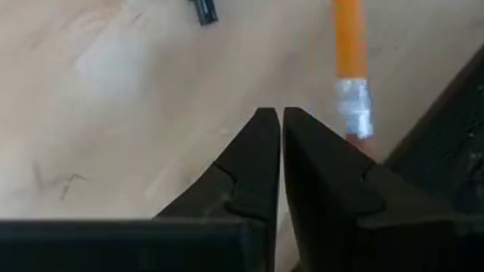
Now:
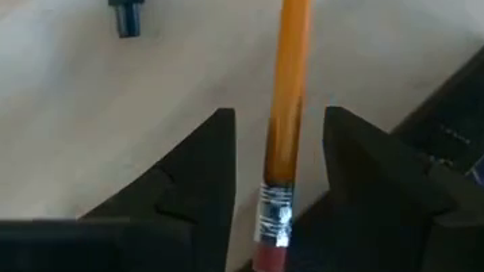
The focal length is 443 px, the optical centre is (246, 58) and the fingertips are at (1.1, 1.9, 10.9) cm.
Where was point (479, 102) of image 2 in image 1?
out of view
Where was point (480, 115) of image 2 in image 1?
out of view
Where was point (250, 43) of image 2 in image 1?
[313, 12]
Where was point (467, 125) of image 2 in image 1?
out of view
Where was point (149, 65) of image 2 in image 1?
[229, 44]
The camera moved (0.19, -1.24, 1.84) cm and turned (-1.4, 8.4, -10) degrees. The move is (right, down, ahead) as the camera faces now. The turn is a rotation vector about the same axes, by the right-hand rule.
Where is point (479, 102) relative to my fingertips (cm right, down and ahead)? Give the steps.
Match in image 1: out of view, so can't triangulate
Depth: about 14.1 cm
Right of the camera = (x - centre x) * depth / focal length = (479 - 246) * 14.1 / 443 = 7.4 cm
Down from the camera = (y - centre y) * depth / focal length = (102 - 58) * 14.1 / 443 = 1.4 cm
Offset = (right, down, depth) - fingertips = (7.4, 1.4, 14.1) - (1.1, 1.9, 10.9) = (6.3, -0.5, 3.2) cm
Would the fingertips close on that exact spot? no
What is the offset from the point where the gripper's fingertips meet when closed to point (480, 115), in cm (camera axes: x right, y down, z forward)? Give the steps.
Match in image 1: out of view, so can't triangulate
Depth: about 13.6 cm
Right of the camera = (x - centre x) * depth / focal length = (480 - 246) * 13.6 / 443 = 7.2 cm
Down from the camera = (y - centre y) * depth / focal length = (115 - 58) * 13.6 / 443 = 1.7 cm
Offset = (right, down, depth) - fingertips = (7.2, 1.7, 13.6) - (1.1, 1.9, 10.9) = (6.1, -0.2, 2.7) cm
Would the fingertips close on that exact spot? no
